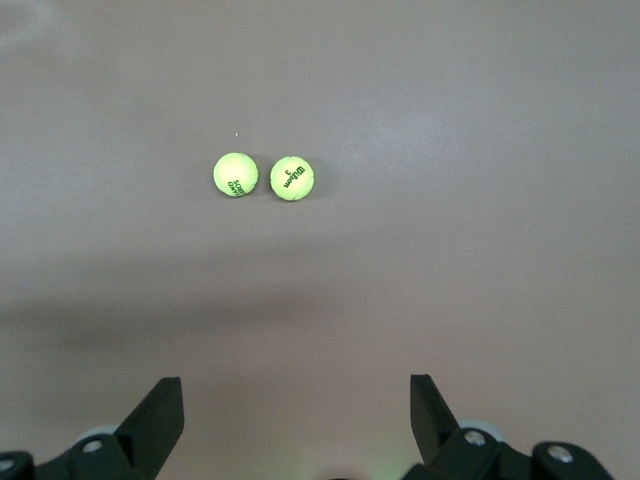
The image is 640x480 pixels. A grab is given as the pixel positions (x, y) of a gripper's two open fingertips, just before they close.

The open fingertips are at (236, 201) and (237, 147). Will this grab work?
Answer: Yes

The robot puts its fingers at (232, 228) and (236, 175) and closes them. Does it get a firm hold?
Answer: No

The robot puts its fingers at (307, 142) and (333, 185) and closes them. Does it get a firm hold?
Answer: No

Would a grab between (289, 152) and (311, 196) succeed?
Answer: Yes

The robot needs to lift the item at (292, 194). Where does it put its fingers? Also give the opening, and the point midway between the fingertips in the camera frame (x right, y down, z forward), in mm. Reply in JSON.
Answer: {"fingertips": [[291, 206], [294, 151]], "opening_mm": 87, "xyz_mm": [-46, -99, 612]}

